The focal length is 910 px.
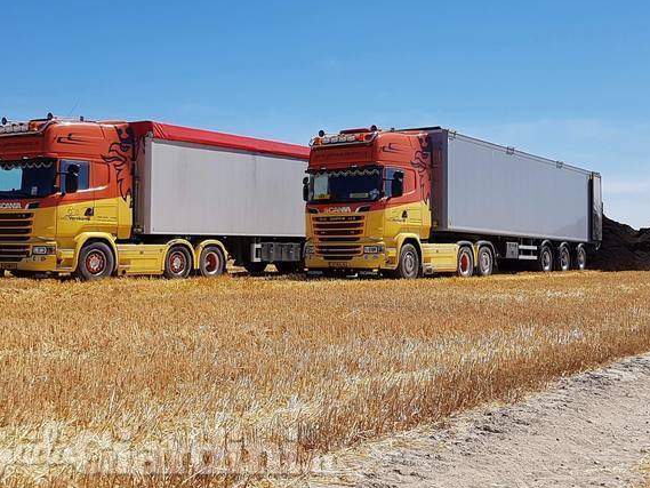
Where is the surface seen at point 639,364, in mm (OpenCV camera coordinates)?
(3357, 1282, 9740)

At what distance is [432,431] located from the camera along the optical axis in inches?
256

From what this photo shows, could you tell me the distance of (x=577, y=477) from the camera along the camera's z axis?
224 inches

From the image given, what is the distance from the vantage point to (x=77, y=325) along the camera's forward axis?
37.9ft

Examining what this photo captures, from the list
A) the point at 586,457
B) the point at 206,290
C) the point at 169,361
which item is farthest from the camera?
the point at 206,290

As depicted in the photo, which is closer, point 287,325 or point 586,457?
point 586,457

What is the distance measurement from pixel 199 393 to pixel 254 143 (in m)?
19.7

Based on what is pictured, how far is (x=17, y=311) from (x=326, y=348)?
583 centimetres

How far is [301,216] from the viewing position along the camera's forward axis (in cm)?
2810

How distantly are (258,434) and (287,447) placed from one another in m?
0.30

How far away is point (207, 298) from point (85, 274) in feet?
19.5

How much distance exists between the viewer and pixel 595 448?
642 centimetres

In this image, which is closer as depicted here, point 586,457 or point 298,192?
point 586,457

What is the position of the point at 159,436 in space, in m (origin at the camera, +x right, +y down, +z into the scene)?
(-1.08, 1.26, 5.94)

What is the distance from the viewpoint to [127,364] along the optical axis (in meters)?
8.24

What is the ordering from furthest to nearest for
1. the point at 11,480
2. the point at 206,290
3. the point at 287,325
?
1. the point at 206,290
2. the point at 287,325
3. the point at 11,480

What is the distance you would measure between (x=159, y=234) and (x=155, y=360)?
15.2m

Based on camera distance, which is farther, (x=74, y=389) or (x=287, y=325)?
(x=287, y=325)

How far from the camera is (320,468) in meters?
5.45

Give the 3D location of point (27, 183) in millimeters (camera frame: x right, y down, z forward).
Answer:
(-7002, -1427, 21362)

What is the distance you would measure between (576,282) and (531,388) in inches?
652

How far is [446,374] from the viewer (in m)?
7.97

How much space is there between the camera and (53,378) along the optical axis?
7363 millimetres
